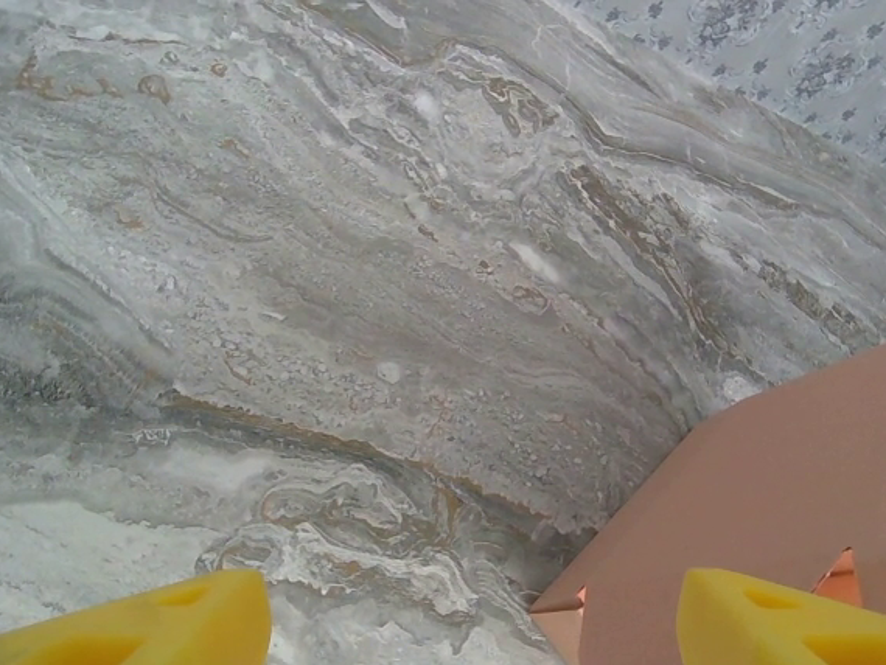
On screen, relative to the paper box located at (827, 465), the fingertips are lower.
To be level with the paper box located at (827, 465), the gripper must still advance 7.3 cm.
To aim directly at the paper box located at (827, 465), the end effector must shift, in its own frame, down.
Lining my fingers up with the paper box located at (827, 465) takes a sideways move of 9.9 cm to the right.
